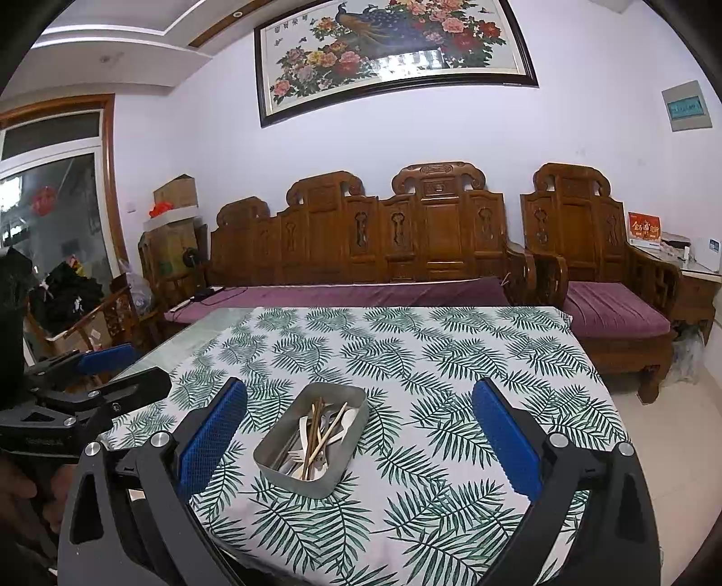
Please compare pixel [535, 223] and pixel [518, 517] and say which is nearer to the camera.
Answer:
Pixel [518, 517].
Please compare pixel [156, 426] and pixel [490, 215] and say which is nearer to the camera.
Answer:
Pixel [156, 426].
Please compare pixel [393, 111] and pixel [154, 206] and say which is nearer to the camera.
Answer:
Pixel [393, 111].
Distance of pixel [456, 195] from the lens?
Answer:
About 4.5 ft.
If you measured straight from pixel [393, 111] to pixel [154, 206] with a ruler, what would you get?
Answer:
About 6.5 ft.
